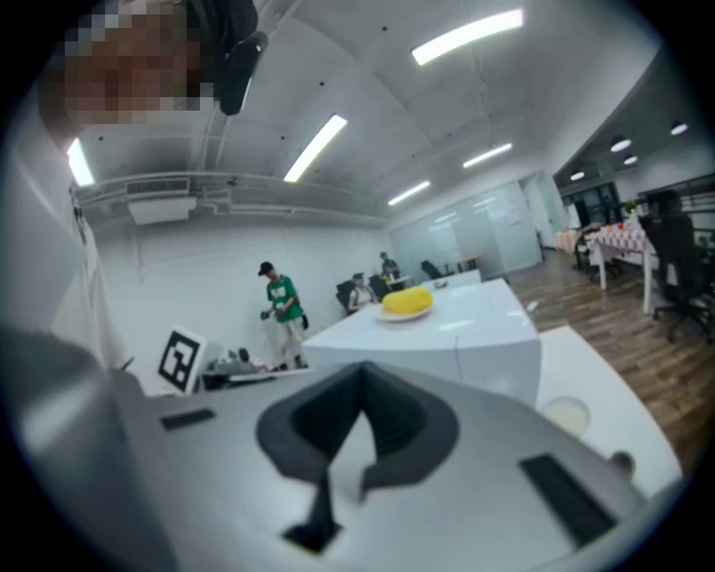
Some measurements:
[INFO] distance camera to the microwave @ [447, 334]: 0.22 meters.
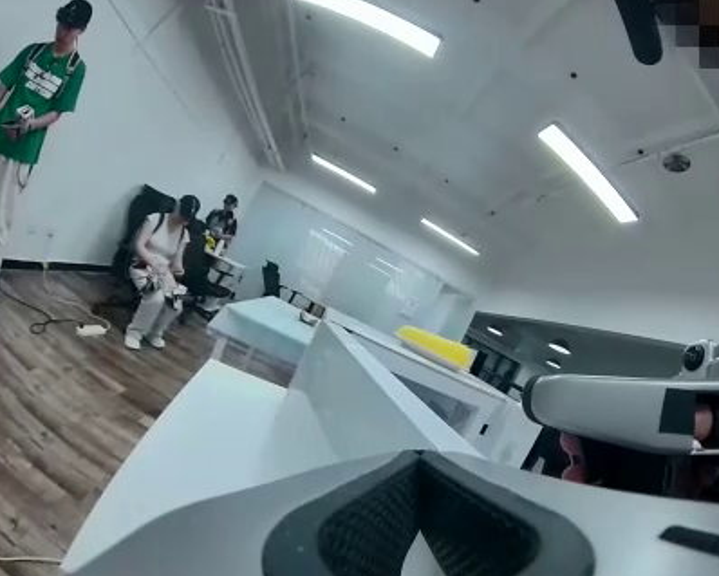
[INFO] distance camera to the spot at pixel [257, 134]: 4.39 meters.
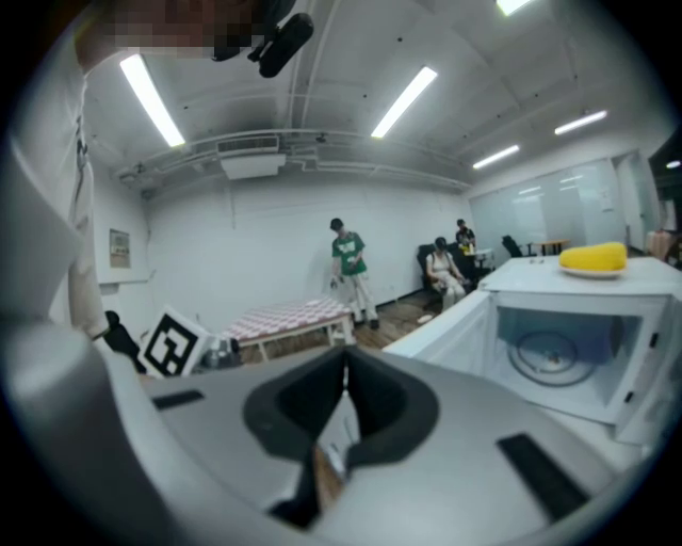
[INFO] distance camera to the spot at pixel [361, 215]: 3.22 meters.
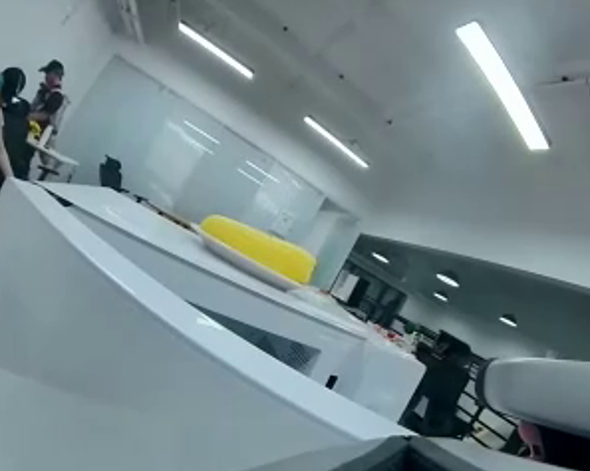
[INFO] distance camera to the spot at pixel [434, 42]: 2.83 meters.
